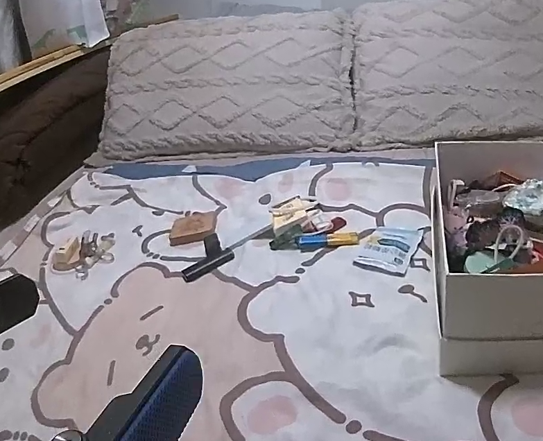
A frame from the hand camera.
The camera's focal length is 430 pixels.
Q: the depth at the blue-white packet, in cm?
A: 52.8
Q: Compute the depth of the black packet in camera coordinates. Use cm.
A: no black packet in view
